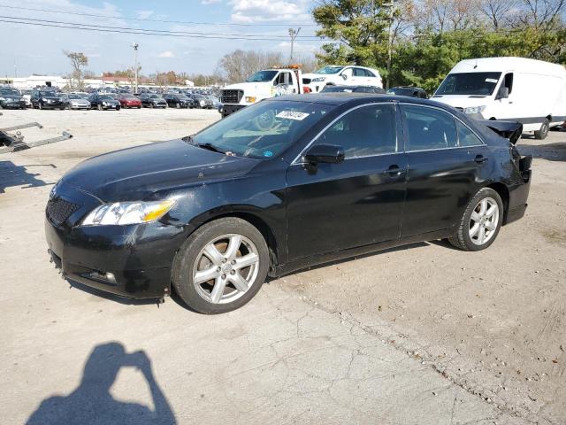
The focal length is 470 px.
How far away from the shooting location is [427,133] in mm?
4629

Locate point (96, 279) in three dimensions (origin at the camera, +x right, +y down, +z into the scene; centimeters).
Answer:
(-130, 47, 330)

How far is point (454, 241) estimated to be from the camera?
16.7ft

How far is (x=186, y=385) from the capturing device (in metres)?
2.77

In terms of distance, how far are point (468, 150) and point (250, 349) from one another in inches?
123

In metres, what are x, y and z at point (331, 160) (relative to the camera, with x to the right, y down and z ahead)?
(0.38, -0.40, 3.70)

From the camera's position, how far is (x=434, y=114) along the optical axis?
15.6ft

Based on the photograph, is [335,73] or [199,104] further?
[199,104]

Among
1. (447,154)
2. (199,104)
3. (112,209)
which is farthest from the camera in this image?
(199,104)

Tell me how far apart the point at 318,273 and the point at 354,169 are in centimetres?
106

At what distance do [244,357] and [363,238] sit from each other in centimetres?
165

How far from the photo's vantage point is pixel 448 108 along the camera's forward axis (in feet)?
16.1

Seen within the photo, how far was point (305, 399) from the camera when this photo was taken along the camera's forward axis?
106 inches

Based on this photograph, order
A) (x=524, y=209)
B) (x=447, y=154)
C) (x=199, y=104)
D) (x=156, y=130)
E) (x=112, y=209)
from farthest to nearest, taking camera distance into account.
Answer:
(x=199, y=104) > (x=156, y=130) > (x=524, y=209) > (x=447, y=154) > (x=112, y=209)

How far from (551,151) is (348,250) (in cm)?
1228

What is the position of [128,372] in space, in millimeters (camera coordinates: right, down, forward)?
(-936, 969, 2875)

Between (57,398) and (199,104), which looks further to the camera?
(199,104)

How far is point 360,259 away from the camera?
4.82 metres

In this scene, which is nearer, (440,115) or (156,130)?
(440,115)

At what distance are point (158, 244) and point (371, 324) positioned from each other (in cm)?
167

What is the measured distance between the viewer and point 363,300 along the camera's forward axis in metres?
3.92

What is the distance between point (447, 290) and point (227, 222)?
2077 mm

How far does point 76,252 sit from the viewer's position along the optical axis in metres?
3.29
